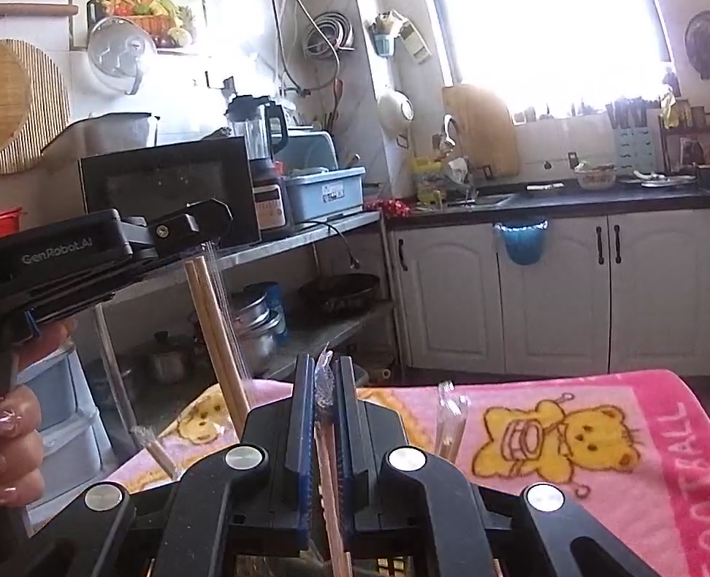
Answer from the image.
[request] What's the 3D distance pixel (468, 323) to pixel (242, 179)?
[reply] 104 cm
[request] What's the 3D distance pixel (307, 295) to pixel (483, 169)?
[reply] 100 cm
[request] What's the 3D distance pixel (667, 99) to pixel (86, 131)?
[reply] 202 cm
[request] what depth is pixel (667, 99) at
[reply] 139 cm
[request] Which is nearest the camera out of pixel (86, 131) and pixel (242, 179)?
[reply] Pixel (86, 131)
[request] I'd like the distance from the camera to pixel (468, 323).
[reply] 167 cm
